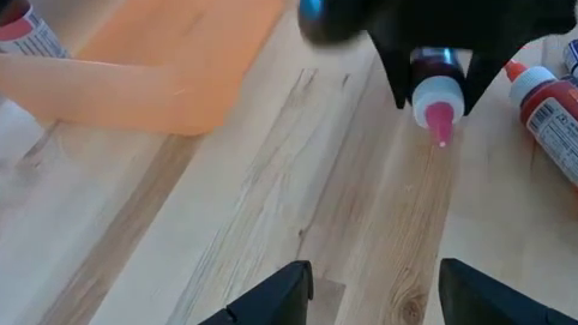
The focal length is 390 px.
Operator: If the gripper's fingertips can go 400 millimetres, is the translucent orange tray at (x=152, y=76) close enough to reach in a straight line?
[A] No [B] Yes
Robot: [B]
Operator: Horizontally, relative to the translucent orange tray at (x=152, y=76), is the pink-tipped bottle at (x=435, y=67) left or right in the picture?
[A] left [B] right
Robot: [B]
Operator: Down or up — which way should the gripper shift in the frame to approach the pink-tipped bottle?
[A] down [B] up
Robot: [B]
